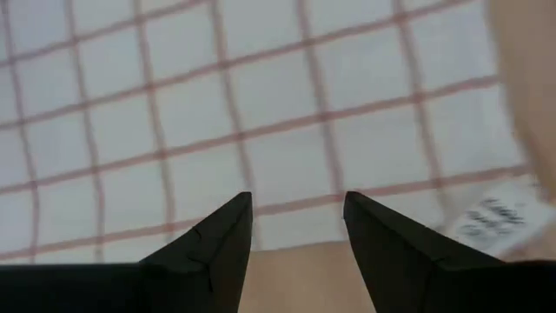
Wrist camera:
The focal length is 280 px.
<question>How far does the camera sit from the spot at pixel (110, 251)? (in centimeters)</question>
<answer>The camera is 23 centimeters from the spot at pixel (110, 251).</answer>
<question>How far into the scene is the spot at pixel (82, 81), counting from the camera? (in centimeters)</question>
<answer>24 centimeters.</answer>
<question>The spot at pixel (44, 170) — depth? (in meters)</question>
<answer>Approximately 0.25 meters.</answer>
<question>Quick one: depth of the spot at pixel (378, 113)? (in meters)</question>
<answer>Close to 0.19 meters.</answer>
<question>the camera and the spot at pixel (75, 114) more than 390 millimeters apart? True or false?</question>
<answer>false</answer>
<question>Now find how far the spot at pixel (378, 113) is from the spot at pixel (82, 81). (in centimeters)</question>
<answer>I'd say 25 centimeters.</answer>
